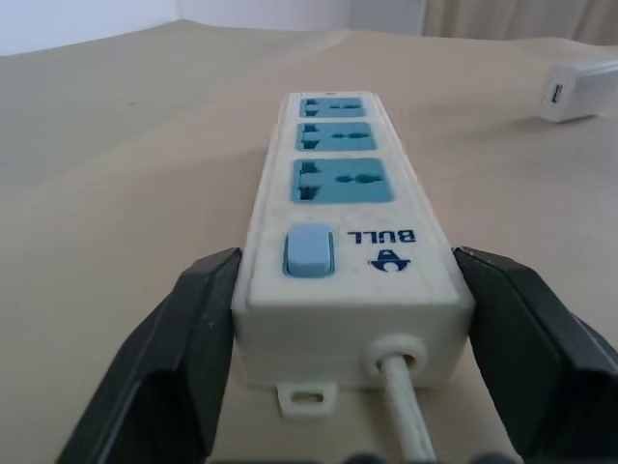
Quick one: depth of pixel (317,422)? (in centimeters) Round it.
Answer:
9 cm
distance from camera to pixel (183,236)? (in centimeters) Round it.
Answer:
15 cm
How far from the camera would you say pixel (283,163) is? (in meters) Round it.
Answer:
0.14 m
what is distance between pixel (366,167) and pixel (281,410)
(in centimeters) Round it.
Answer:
9 cm
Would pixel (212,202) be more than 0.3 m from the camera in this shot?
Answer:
No
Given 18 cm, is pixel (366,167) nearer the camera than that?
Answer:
Yes
